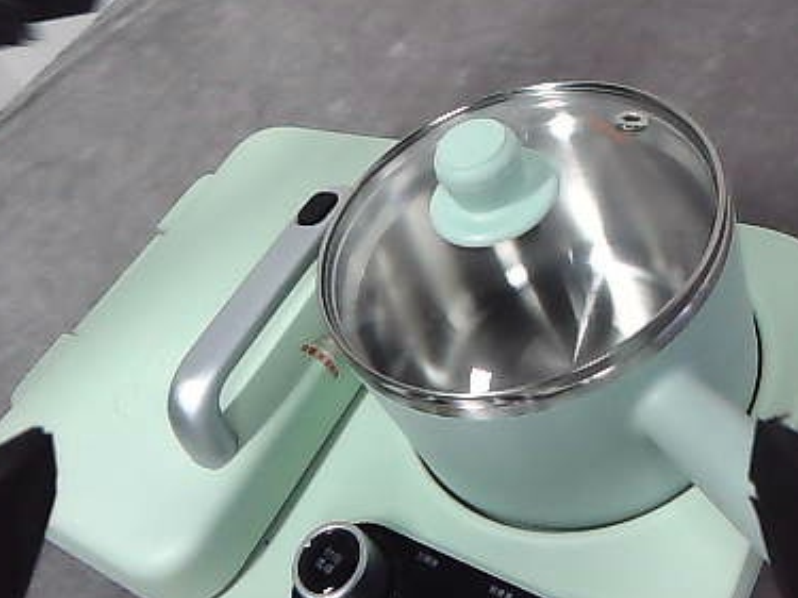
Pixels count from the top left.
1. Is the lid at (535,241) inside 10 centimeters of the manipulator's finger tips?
No
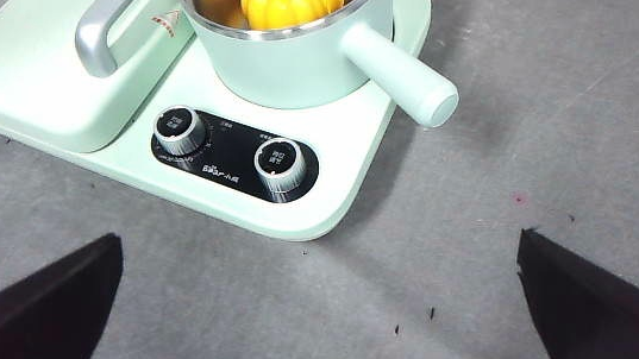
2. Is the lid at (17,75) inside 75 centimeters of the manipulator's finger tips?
Yes
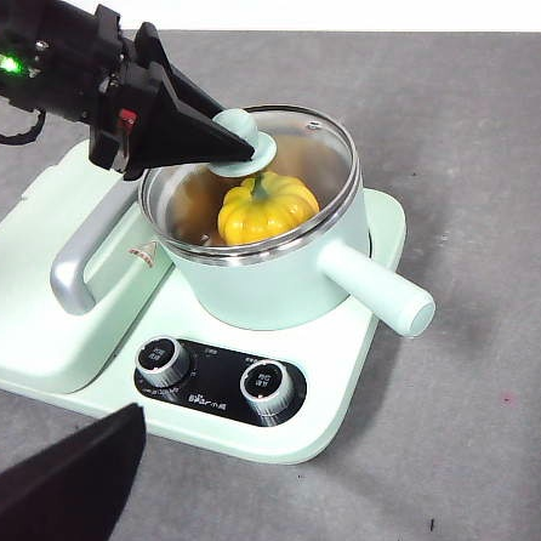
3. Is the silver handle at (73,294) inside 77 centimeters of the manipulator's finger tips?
Yes
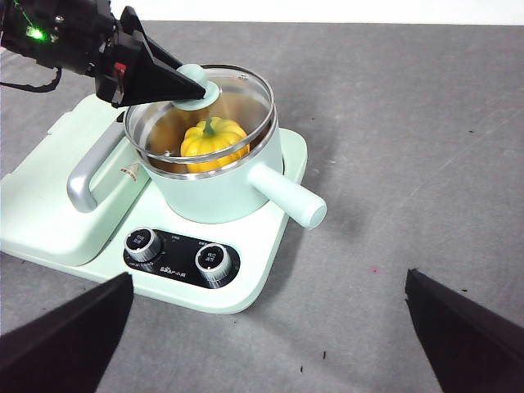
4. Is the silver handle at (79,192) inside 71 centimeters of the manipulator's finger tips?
Yes
